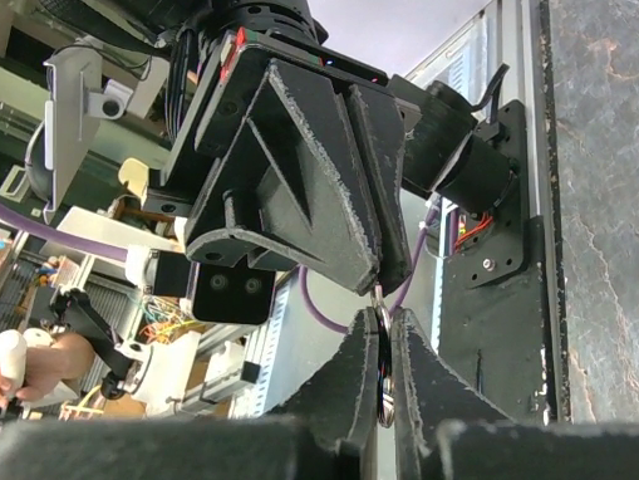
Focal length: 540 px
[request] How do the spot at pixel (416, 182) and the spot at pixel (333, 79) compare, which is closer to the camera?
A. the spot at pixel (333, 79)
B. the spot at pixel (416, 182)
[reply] A
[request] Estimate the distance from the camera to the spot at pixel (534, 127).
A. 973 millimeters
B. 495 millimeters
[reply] B
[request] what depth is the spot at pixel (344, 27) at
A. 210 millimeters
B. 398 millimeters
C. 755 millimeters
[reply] C
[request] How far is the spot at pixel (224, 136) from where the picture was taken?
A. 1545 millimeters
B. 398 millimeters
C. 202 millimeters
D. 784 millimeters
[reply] C
